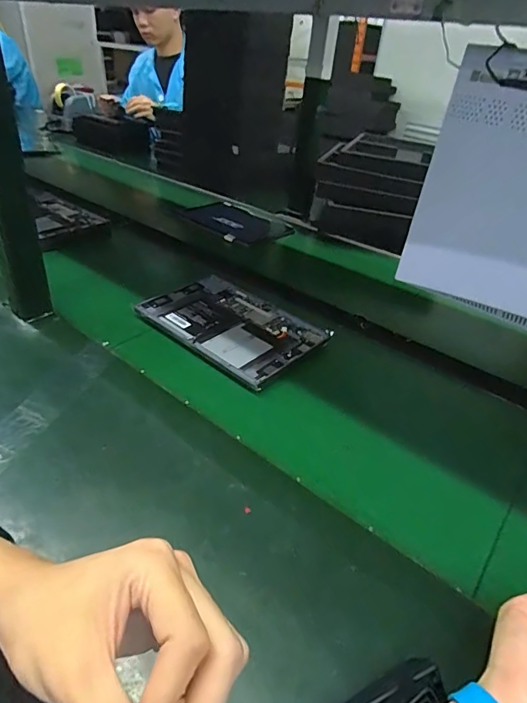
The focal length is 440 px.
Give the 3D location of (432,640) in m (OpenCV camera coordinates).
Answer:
(0.126, 0.214, 0.329)

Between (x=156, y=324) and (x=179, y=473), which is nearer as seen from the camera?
(x=179, y=473)

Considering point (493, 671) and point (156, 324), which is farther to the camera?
point (156, 324)

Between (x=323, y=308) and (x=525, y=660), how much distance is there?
0.546 metres

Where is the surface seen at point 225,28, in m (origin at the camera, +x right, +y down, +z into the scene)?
(-0.092, -0.781, 1.072)

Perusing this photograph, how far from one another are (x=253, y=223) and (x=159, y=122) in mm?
669

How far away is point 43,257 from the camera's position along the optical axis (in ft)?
2.783

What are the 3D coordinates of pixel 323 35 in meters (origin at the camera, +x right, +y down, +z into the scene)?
(0.129, -0.673, 0.945)

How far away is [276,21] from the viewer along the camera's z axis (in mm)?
1043

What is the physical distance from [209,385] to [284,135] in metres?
0.958

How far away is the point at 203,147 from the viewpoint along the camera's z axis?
1391 mm

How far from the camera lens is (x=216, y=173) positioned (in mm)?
1399

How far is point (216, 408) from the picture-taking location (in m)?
0.526

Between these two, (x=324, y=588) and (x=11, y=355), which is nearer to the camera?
(x=324, y=588)

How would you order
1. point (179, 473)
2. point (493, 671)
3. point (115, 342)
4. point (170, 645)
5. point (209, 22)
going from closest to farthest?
point (170, 645) → point (493, 671) → point (179, 473) → point (115, 342) → point (209, 22)

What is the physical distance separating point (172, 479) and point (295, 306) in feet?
1.293

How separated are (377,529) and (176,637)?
28.8 centimetres

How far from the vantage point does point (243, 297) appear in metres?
0.733

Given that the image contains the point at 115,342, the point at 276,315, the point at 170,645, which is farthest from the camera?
the point at 276,315

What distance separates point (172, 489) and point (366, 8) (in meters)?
0.961

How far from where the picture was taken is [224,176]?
4.535 feet

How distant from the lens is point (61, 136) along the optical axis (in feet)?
6.105

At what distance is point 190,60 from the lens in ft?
4.165
